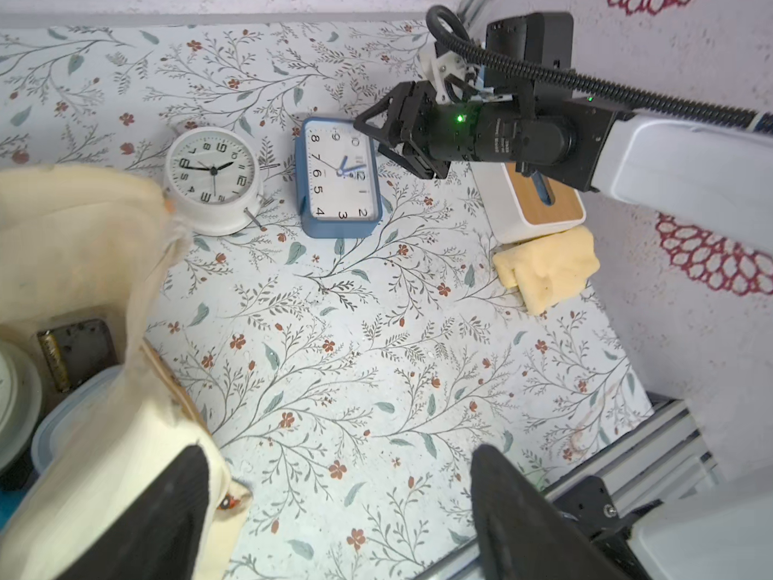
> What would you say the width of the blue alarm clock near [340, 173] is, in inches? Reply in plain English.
A gripper closing on the blue alarm clock near [340, 173] needs an opening of about 4.2in.
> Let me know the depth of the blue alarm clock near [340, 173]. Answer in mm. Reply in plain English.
The blue alarm clock near [340, 173] sits 468mm from the camera.
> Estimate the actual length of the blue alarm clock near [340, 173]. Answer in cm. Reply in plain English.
At full length, the blue alarm clock near [340, 173] measures close to 15.6cm.
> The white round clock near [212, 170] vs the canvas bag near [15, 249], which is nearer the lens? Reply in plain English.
Between the white round clock near [212, 170] and the canvas bag near [15, 249], the lens is nearest to the canvas bag.
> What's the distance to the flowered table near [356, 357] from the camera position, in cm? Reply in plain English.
The z-distance from the camera to the flowered table near [356, 357] is 43.4cm.
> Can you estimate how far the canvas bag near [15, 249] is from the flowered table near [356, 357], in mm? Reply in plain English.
The actual distance between the flowered table near [356, 357] and the canvas bag near [15, 249] is close to 321mm.
